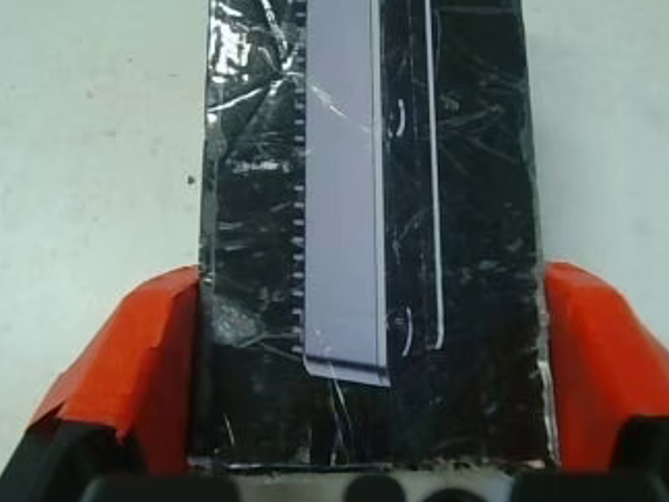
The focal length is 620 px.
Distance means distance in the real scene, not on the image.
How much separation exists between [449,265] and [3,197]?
0.093 meters

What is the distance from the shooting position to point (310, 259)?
10.8 centimetres

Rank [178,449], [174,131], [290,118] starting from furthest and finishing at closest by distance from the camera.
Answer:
[174,131], [290,118], [178,449]

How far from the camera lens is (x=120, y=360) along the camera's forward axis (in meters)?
0.088

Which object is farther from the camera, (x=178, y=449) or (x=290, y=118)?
(x=290, y=118)

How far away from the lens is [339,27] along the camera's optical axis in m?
0.124

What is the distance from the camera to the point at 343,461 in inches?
3.71

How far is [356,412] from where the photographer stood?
98 millimetres

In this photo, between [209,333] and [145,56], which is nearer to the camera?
[209,333]

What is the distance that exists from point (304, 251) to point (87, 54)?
88 mm

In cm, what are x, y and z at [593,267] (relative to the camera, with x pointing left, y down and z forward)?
(-5.8, 0.4, 13.7)

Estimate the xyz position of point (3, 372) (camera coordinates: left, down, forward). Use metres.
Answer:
(0.060, 0.022, 0.114)

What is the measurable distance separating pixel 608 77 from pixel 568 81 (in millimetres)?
12

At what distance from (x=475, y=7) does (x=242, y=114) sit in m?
0.049

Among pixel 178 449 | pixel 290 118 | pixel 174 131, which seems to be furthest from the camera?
pixel 174 131

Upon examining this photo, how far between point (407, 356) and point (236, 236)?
3.7 cm

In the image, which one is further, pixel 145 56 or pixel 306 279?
pixel 145 56

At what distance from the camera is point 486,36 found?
0.122m

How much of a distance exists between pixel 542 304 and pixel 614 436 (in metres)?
0.030

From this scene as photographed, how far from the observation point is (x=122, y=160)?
0.144 meters

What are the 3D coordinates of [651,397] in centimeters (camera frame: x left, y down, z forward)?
(-4.2, 1.9, 7.8)

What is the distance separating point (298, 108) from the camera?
4.67 inches

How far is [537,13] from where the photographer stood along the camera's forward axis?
184 millimetres
